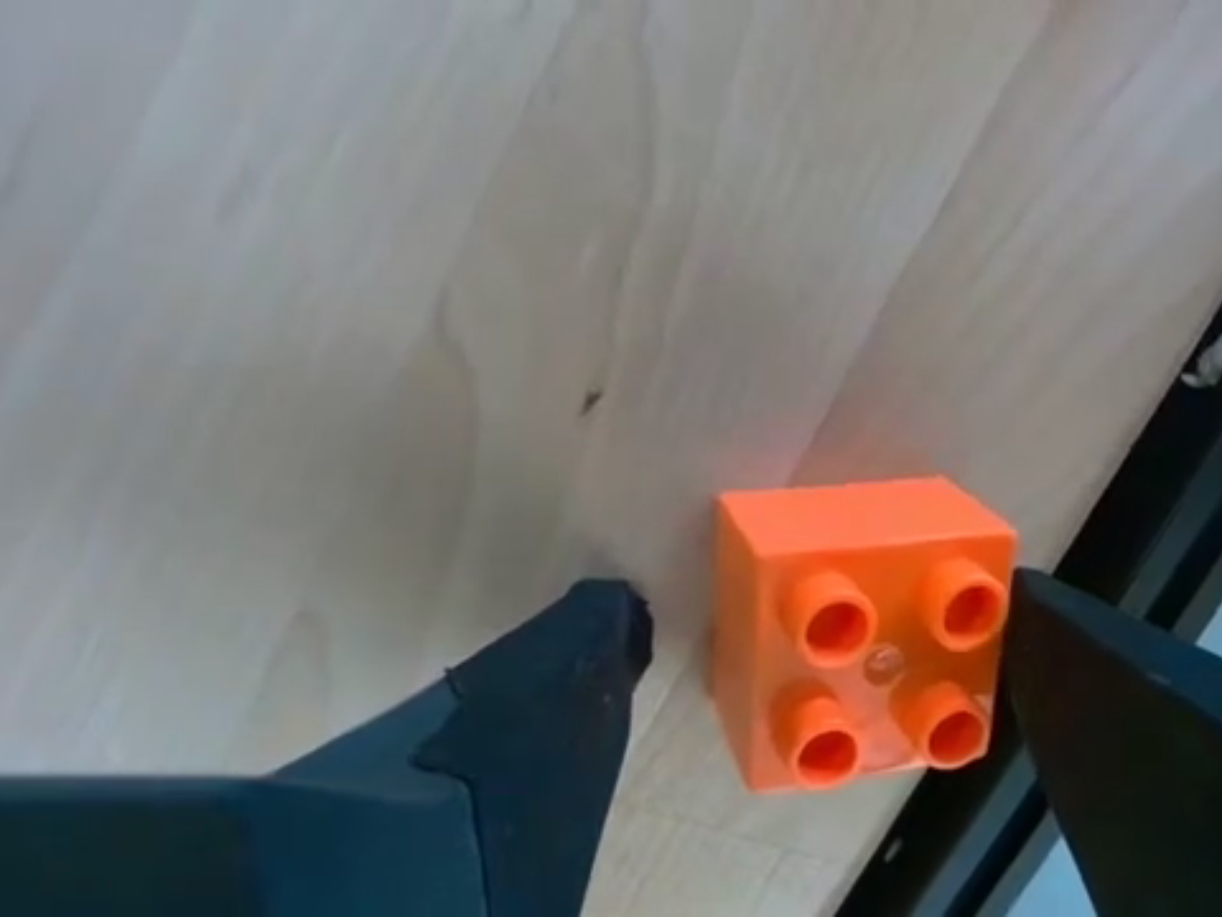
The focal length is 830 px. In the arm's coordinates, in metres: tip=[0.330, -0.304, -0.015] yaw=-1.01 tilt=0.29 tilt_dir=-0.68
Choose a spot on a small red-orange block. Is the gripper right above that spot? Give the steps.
Small red-orange block: pixel (864, 632)
Spot straight below the gripper: (806, 611)
Error right in the image ≈ -0.002 m
Error up in the image ≈ 0.007 m, ignoring height (the point only appears below the landing spot because of the viewpoint)
Image right, in the arm's axes = (cos(yaw), sin(yaw)) = (cos(-1.01), sin(-1.01)) = (0.532, -0.847)
Image up, in the arm's axes = (-sin(yaw), cos(yaw)) = (0.847, 0.532)
Move = error right × image right + error up × image up = -0.002 × (0.532, -0.847) + 0.007 × (0.847, 0.532) = (0.005, 0.005) m
Goal = tip + move = (0.330, -0.304) + (0.005, 0.005) = (0.335, -0.299) m
Length of the move = √(0.005² + 0.005²) = 0.007 m
Lined up (within 0.02 m)? 0.007 < 0.02, so yes
